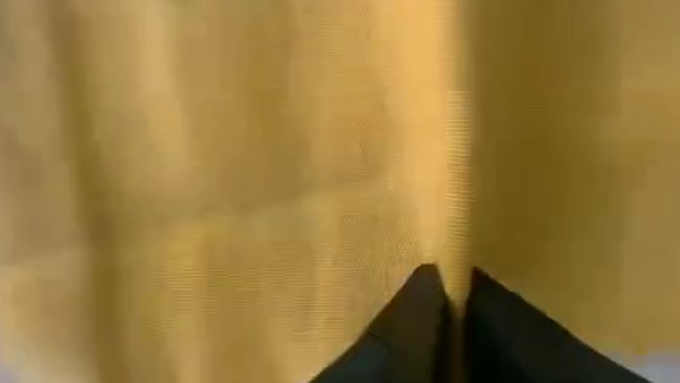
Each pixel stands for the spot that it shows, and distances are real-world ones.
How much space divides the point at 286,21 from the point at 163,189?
48 millimetres

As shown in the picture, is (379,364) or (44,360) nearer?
(379,364)

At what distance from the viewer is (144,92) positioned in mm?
120

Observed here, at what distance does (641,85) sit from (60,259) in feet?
0.47

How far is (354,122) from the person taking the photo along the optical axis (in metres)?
0.12

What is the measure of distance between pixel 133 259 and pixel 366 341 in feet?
0.25

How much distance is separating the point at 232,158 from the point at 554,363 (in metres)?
0.08

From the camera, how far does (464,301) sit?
0.09 metres

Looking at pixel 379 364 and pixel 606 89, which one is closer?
pixel 379 364

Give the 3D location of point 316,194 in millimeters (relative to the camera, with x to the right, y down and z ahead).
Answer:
(-5, 1, 121)

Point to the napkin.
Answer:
(445, 213)

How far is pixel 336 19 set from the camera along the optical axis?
11.5 centimetres

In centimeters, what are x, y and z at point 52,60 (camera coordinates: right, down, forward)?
(-6.2, -2.9, 12.0)

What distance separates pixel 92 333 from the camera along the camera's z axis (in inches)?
5.03

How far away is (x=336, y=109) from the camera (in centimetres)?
11.8

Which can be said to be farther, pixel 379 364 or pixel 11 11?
pixel 11 11

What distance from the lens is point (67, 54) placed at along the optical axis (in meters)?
0.12

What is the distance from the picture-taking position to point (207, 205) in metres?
0.12
